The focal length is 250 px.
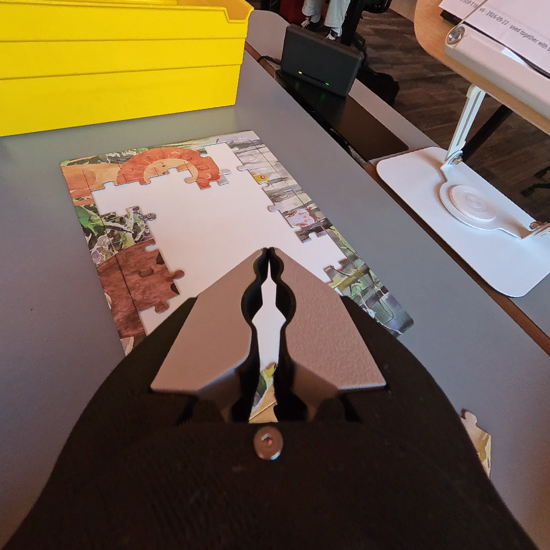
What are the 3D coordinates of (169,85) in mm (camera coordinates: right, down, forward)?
(-121, -219, 278)

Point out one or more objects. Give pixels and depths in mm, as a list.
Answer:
- yellow bin [106,68]: 235 mm
- grey table [27,264]: 183 mm
- partly built animal puzzle [201,220]: 234 mm
- white stand [470,220]: 301 mm
- dark box [322,58]: 388 mm

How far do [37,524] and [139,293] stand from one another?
161mm

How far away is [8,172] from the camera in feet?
0.719

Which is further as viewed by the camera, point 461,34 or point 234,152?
point 234,152

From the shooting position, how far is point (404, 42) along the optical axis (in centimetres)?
307.5

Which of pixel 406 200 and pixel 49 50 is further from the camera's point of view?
pixel 406 200

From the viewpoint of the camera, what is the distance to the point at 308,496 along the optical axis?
44 millimetres

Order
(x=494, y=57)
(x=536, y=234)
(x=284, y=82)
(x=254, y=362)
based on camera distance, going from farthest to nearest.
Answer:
(x=284, y=82) > (x=536, y=234) > (x=494, y=57) > (x=254, y=362)

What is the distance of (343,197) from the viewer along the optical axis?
29.0cm

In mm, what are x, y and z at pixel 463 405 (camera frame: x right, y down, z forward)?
(146, 101, 194)

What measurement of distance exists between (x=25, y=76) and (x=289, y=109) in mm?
297

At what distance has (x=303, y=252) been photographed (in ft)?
0.781

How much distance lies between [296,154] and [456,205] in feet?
0.689

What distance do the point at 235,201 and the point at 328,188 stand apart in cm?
11.6

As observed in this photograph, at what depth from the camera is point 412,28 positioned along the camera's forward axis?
3442 mm

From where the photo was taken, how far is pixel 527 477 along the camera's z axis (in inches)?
6.96

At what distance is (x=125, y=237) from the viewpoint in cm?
21.0
